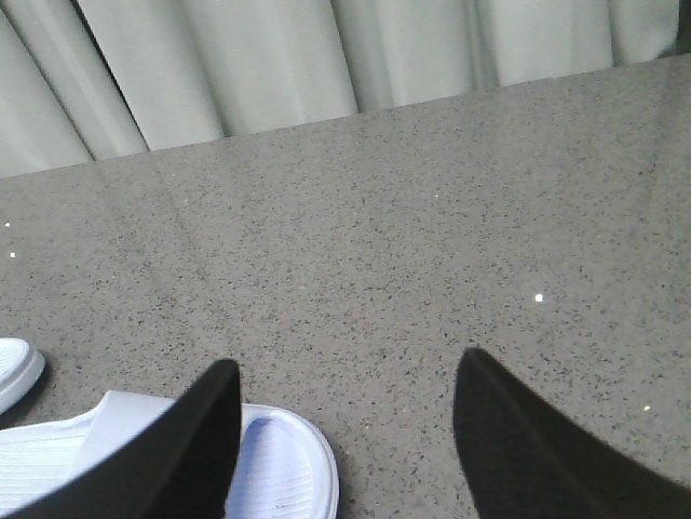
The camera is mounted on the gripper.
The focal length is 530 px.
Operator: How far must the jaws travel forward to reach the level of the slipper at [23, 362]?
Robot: about 22.1cm
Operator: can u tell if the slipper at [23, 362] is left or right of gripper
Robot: left
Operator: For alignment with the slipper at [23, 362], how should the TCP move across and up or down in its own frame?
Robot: left 22.3cm / down 13.2cm
